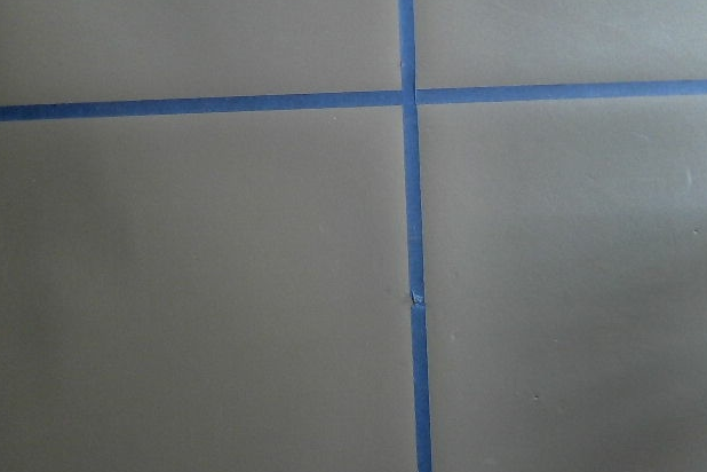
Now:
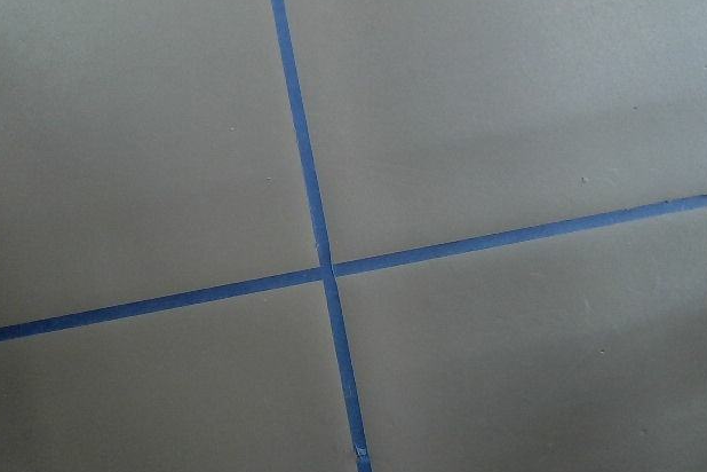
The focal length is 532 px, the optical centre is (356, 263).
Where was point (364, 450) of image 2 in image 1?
[420, 297]
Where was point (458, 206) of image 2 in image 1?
[567, 45]
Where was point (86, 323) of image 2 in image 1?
[132, 114]
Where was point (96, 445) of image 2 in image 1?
[132, 248]
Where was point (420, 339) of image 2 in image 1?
[500, 188]
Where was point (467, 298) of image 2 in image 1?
[559, 150]
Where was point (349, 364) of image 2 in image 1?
[418, 203]
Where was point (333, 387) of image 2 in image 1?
[397, 226]
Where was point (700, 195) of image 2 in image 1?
out of view
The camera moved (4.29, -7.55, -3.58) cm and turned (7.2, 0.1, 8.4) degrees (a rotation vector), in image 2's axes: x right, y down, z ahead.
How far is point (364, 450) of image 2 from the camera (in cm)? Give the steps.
Same point in image 1: (420, 297)
Lens distortion: small
With the camera's turn undone = (420, 297) rotated by (-7.2, -0.1, -8.4) degrees = (429, 355)
Shift in y = 355 − 450 = -95 px
Pixels from centre = 355 − 263 = 92 px
Depth = (focal length × move down − pixels from centre × move ahead) / shift = (532 × (-7.55) − 92 × (-3.58)) / (-95) = (-4016.6 − (-329.36)) / (-95) = -3687.24 / (-95) = 38.8 cm
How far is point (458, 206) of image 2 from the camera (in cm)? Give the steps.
Same point in image 1: (567, 45)
Lens distortion: small
With the camera's turn undone = (567, 45) rotated by (-7.2, -0.1, -8.4) degrees = (529, 93)
Shift in y = 93 − 206 = -113 px
Pixels from centre = 93 − 263 = -170 px
Depth = (focal length × move down − pixels from centre × move ahead) / shift = (532 × (-7.55) − (-170) × (-3.58)) / (-113) = (-4016.6 − 608.6) / (-113) = -4625.2 / (-113) = 40.9 cm
